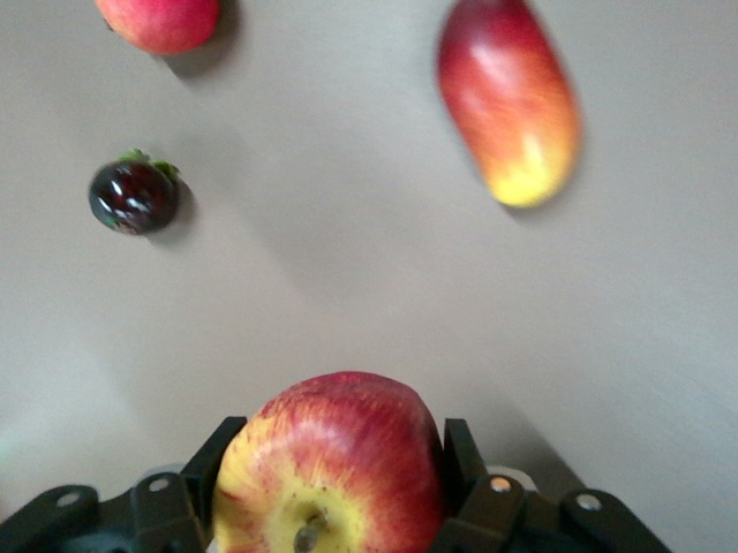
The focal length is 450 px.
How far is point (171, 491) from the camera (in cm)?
10.9
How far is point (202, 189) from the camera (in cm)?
35.5
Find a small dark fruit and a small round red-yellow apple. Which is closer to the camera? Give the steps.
Small dark fruit: pixel (134, 190), depth ≈ 32.5 cm
Small round red-yellow apple: pixel (337, 460), depth ≈ 11.3 cm
Depths: 11.3 < 32.5
Closer to the camera: small round red-yellow apple
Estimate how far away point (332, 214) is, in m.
0.324
